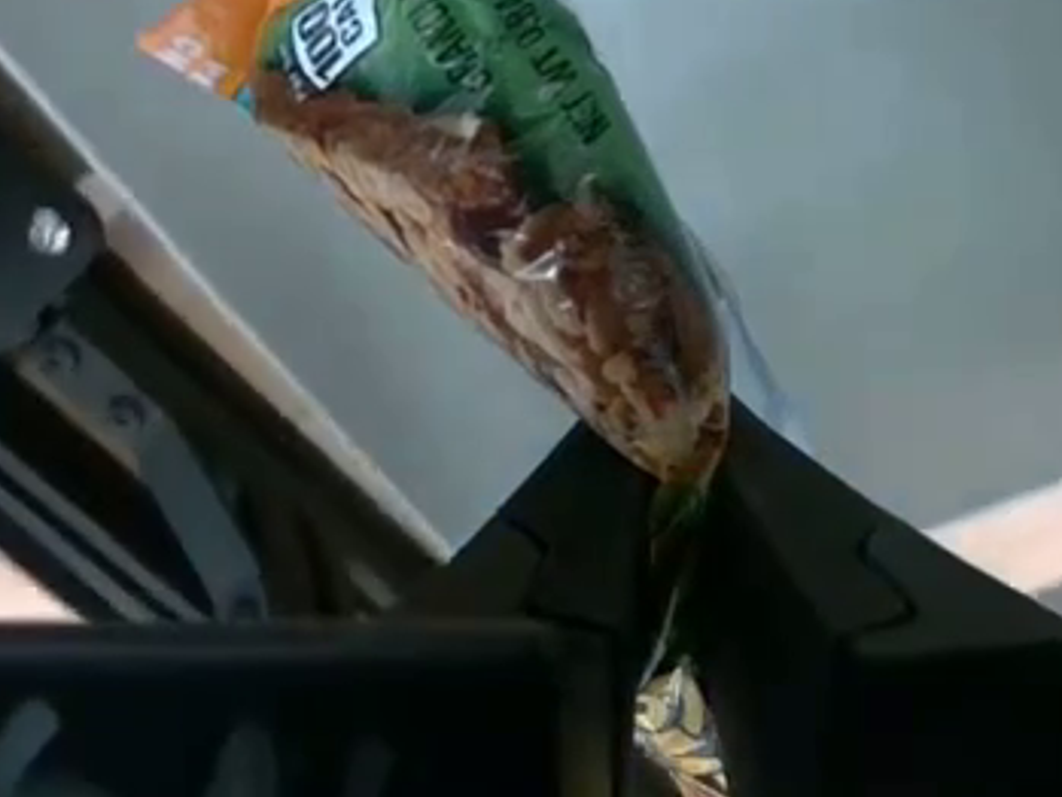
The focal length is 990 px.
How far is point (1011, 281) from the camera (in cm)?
21.7
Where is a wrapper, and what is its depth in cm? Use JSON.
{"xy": [378, 28], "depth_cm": 9.2}
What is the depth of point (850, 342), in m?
0.23
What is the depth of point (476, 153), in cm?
8.8
